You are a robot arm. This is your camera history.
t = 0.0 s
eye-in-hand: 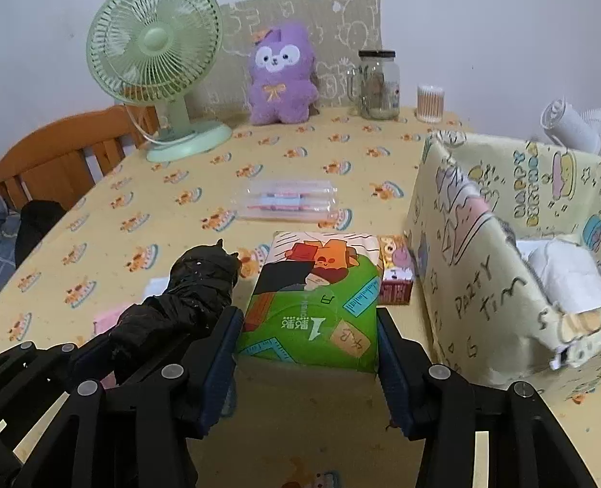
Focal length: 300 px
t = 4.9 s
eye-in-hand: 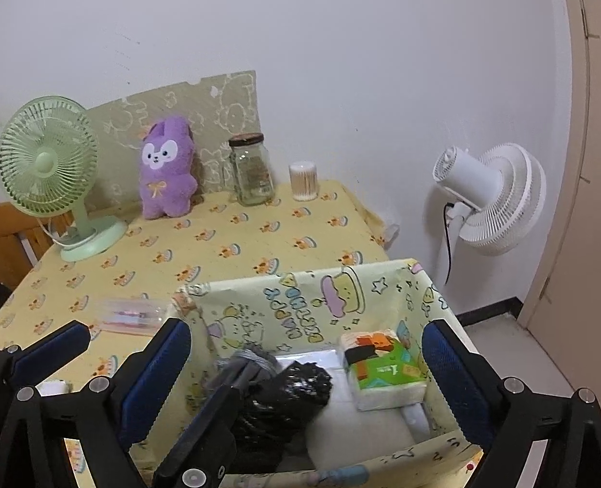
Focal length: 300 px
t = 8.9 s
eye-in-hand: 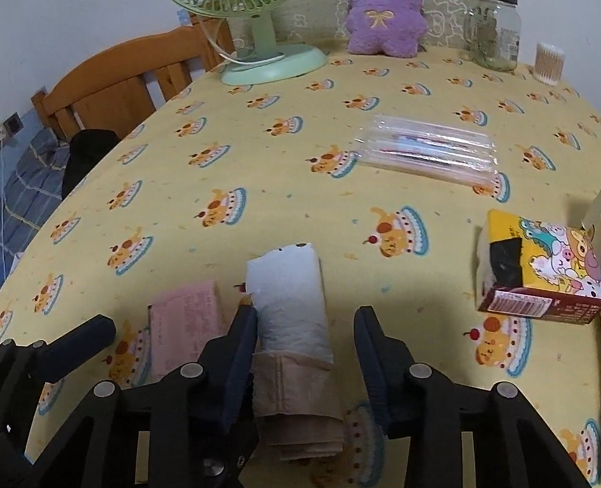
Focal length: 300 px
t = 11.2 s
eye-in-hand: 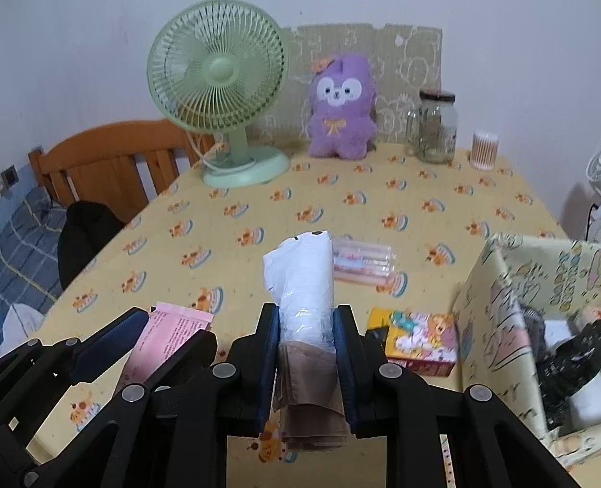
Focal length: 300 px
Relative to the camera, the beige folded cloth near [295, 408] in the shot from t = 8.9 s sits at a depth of 3.5 in.
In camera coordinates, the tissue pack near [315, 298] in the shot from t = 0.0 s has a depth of 4.4 in.
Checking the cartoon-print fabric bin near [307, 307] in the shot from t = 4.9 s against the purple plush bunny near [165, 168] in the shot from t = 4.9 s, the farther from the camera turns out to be the purple plush bunny.
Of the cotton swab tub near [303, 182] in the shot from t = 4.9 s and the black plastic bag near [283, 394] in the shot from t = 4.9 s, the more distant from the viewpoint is the cotton swab tub.
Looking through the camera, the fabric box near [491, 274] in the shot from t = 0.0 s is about 3.5 in away.
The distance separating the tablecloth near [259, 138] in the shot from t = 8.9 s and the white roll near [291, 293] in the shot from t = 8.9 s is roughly 7.3 in.
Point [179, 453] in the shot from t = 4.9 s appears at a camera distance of 2.7 in.
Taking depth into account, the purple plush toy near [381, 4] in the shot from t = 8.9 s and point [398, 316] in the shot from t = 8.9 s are 18.7 in apart.
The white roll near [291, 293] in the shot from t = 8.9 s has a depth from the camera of 4.8 in.
